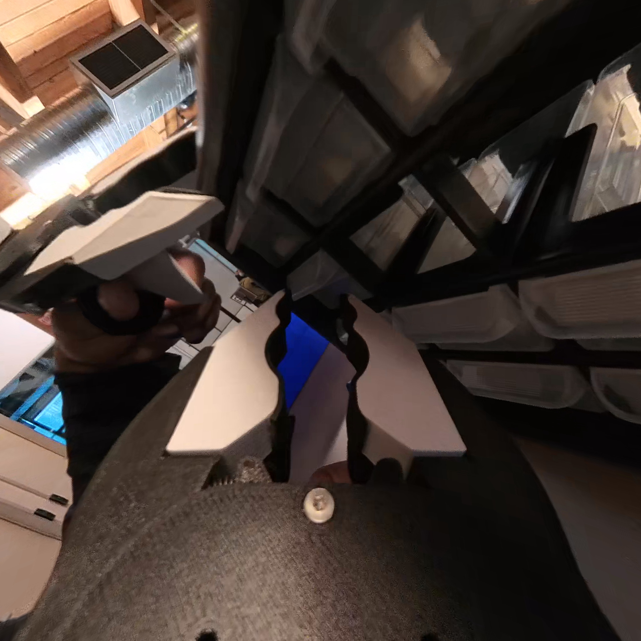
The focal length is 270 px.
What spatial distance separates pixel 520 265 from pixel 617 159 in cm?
7.5

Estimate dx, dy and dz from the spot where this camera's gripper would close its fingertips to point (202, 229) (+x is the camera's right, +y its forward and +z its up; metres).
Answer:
(-0.067, 0.004, 0.038)

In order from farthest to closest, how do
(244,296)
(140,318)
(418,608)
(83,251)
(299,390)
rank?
(244,296) → (299,390) → (140,318) → (83,251) → (418,608)

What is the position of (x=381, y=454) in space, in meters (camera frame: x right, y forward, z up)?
(0.016, 0.070, -0.035)

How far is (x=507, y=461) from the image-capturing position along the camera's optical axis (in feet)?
0.21

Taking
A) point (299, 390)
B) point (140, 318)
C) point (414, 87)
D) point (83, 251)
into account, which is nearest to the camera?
point (414, 87)

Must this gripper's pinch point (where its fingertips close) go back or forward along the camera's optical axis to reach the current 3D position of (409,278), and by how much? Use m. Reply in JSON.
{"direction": "back", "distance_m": 0.026}

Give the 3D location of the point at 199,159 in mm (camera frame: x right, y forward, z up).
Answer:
(-46, 104, 62)

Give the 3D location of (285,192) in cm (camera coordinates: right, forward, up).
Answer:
(-1.4, 11.0, 5.2)

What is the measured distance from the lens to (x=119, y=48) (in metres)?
2.00

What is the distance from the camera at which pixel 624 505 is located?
4.32 inches

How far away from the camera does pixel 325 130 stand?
3.07 inches

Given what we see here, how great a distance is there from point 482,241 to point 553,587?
78 mm

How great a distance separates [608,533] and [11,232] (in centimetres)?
34.6

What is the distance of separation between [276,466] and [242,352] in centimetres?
27.1

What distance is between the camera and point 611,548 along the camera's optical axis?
0.10 meters

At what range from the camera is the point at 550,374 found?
0.355ft

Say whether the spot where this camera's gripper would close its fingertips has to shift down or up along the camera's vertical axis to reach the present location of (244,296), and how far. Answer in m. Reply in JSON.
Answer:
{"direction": "up", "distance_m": 0.351}

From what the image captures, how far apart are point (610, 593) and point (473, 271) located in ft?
0.42

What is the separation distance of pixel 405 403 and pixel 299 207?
0.290ft

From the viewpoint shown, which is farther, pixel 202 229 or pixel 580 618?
pixel 202 229

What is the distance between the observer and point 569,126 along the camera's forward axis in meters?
0.12

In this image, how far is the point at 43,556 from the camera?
6.614 feet

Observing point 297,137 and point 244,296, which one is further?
point 244,296

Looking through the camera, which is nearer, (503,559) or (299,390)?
(503,559)

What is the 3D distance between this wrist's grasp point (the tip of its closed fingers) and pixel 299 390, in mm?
310

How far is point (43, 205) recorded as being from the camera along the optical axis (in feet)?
8.00
